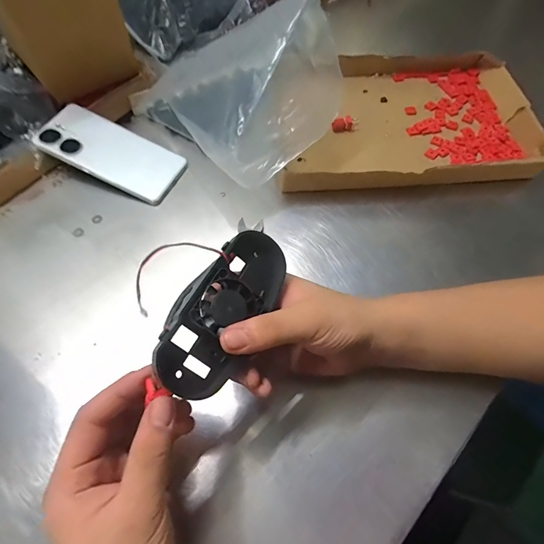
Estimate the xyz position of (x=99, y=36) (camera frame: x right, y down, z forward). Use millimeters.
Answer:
(-270, -368, 533)

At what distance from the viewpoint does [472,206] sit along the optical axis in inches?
15.23

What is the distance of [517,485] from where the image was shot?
491 mm

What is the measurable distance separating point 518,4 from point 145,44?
3.544ft

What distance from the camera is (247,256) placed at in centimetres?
24.1

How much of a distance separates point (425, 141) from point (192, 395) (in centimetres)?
41.6

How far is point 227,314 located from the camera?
0.214m

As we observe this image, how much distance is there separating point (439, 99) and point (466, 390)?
39.1 cm

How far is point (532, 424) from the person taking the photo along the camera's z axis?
0.485 meters

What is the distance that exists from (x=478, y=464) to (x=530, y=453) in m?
0.073

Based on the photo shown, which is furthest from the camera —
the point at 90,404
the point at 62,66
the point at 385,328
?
the point at 62,66

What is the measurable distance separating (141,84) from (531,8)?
1.118 metres

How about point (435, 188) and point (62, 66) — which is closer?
point (435, 188)

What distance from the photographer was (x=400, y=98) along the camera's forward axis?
0.480 metres

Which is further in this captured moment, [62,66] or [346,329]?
[62,66]

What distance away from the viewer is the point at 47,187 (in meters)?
0.408

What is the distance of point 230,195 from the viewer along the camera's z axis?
400 millimetres

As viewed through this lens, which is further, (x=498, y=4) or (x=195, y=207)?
(x=498, y=4)

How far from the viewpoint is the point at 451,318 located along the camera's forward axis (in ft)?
0.866

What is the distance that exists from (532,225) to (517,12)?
1.010 metres

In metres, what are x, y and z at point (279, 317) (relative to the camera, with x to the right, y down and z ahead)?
(0.005, 0.029, 0.214)

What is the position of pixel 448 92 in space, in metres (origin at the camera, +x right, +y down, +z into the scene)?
(0.251, -0.256, 0.485)

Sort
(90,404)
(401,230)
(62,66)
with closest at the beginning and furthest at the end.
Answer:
1. (90,404)
2. (401,230)
3. (62,66)
